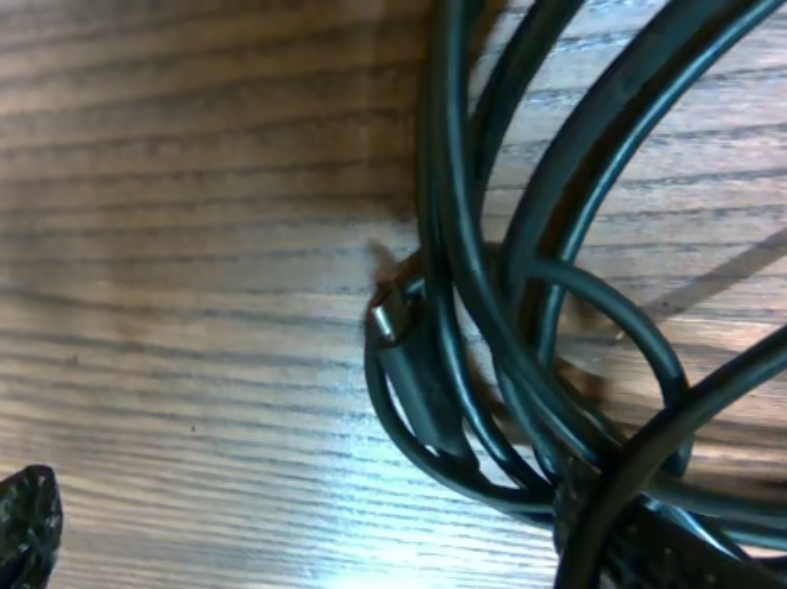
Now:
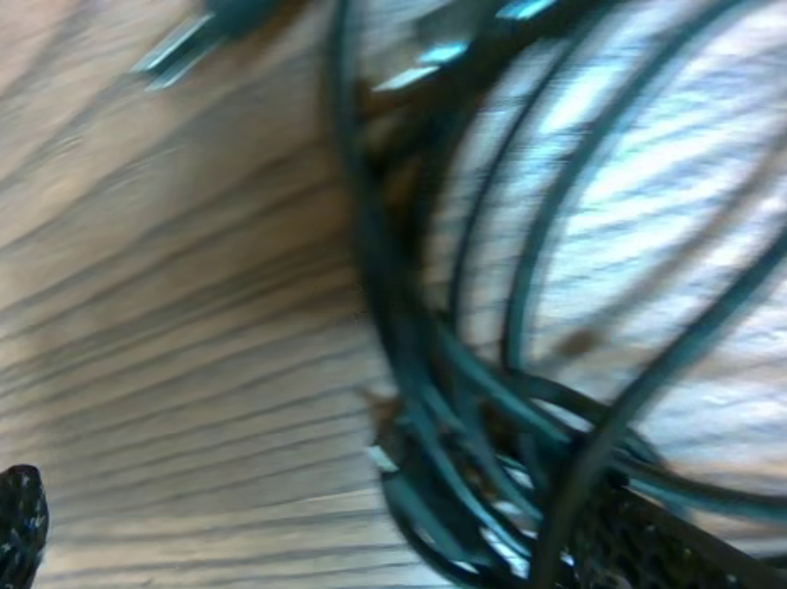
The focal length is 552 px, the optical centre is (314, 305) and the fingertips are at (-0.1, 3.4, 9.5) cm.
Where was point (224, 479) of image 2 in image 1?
[193, 249]
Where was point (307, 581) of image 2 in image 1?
[261, 391]
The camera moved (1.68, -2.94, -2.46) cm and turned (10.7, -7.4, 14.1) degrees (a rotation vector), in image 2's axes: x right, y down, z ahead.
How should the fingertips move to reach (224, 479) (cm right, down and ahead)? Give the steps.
In image 1: (193, 249)
Lens distortion: small
Corrected for the turn = (193, 249) rotated by (-10.7, 7.4, -14.1) degrees = (268, 374)
Parallax in y = 374 − 479 = -105 px
Pixels from centre = 374 − 305 = 69 px
Depth = (focal length × move down − pixels from centre × move ahead) / parallax = (552 × (-2.94) − 69 × (-2.46)) / (-105) = (-1622.88 − (-169.74)) / (-105) = -1453.14 / (-105) = 13.8 cm
Right of the camera = (x − centre x) × depth / focal length = (224 − 314) × 13.8 / 552 = -2.2 cm
Down from the camera = (y − centre y) × depth / focal length = (479 − 305) × 13.8 / 552 = 4.4 cm
From the fingertips = (right, down, depth) − fingertips = (-2.2, 4.4, 13.8) − (-0.1, 3.4, 9.5) = (-2.1, 1.0, 4.3) cm
If I closed now, would that point be between the fingertips? no
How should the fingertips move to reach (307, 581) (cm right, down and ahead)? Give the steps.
In image 1: (261, 391)
Lens distortion: small
Corrected for the turn = (261, 391) rotated by (-10.7, 7.4, -14.1) degrees = (368, 502)
Parallax in y = 502 − 581 = -79 px
Pixels from centre = 502 − 305 = 197 px
Depth = (focal length × move down − pixels from centre × move ahead) / parallax = (552 × (-2.94) − 197 × (-2.46)) / (-79) = (-1622.88 − (-484.62)) / (-79) = -1138.26 / (-79) = 14.4 cm
Right of the camera = (x − centre x) × depth / focal length = (307 − 314) × 14.4 / 552 = -0.2 cm
Down from the camera = (y − centre y) × depth / focal length = (581 − 305) × 14.4 / 552 = 7.2 cm
From the fingertips = (right, down, depth) − fingertips = (-0.2, 7.2, 14.4) − (-0.1, 3.4, 9.5) = (-0.1, 3.8, 4.9) cm
If I closed now, would that point be between the fingertips? no
